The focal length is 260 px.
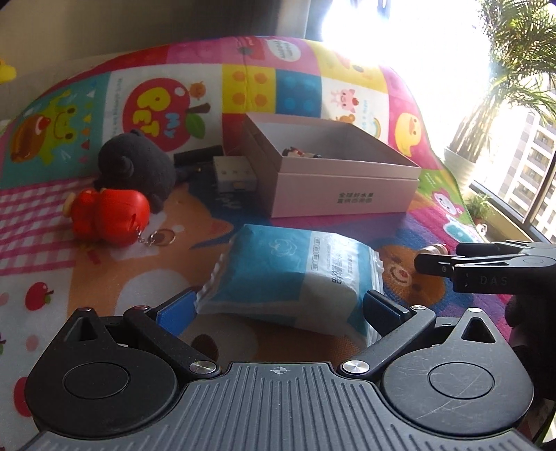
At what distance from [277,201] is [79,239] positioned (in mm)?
204

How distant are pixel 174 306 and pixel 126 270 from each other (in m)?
0.110

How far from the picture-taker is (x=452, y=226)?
0.316 metres

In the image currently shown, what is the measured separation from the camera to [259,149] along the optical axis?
0.974 ft

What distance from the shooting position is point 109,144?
0.201 m

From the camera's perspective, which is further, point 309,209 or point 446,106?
point 446,106

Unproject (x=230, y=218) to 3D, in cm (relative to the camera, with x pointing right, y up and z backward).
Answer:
(-4.9, 1.1, -26.0)

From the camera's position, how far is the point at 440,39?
4.556 ft

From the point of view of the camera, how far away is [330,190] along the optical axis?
0.876 feet

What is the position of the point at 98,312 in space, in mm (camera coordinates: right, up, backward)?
(-129, -60, -146)

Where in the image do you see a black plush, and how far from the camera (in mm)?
(139, 170), 207 mm

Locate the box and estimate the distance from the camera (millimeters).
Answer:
(344, 194), 276 millimeters

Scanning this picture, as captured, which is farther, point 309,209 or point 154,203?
point 309,209

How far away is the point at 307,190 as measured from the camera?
0.848 ft

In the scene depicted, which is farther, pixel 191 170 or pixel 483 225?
pixel 483 225

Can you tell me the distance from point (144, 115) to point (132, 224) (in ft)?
0.803

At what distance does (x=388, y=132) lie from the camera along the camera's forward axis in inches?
21.82

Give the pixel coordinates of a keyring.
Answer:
[111,215]

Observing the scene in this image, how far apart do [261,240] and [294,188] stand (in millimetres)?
111

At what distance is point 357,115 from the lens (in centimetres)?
50.5
